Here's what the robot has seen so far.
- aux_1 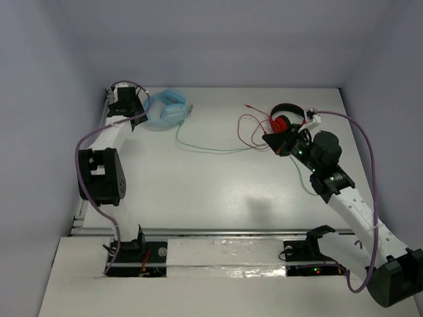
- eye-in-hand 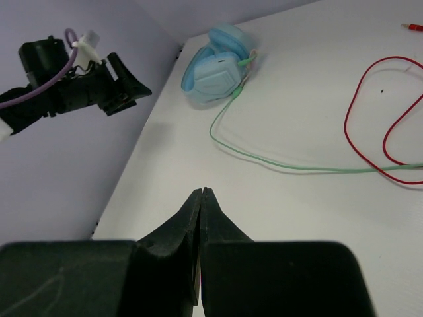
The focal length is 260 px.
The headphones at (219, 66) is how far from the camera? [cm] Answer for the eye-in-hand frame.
53.2 cm.
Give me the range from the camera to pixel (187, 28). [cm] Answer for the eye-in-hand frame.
82.3 cm.
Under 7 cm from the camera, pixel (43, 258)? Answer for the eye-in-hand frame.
Yes.
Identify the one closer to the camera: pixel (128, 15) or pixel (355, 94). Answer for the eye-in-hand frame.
Pixel (355, 94).
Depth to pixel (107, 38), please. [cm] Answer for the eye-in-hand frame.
75.8 cm.
